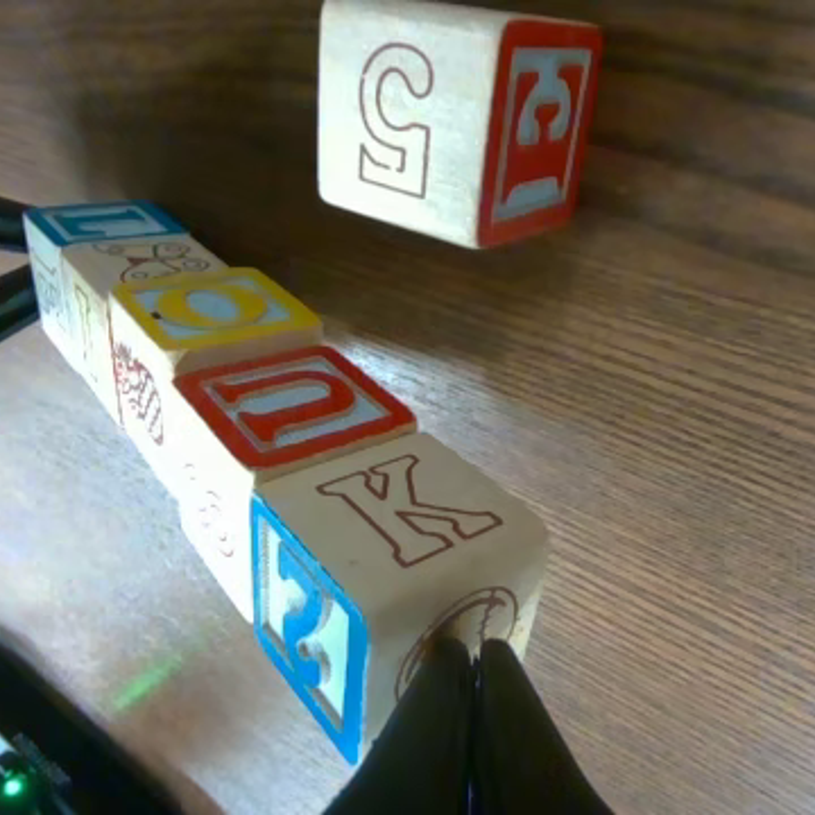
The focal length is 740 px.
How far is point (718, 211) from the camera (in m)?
0.112
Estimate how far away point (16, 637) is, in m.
0.397
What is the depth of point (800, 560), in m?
0.124
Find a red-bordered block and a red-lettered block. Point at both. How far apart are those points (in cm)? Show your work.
Red-bordered block: pixel (548, 59), depth ≈ 10.1 cm
Red-lettered block: pixel (293, 408), depth ≈ 11.5 cm
Gap across the image ≈ 6.2 cm
Depth gap = 11.5 - 10.1 = 1.4 cm
Total distance = √(gap across the image² + depth gap²) = √(6.2² + 1.4²) = 6.4 cm
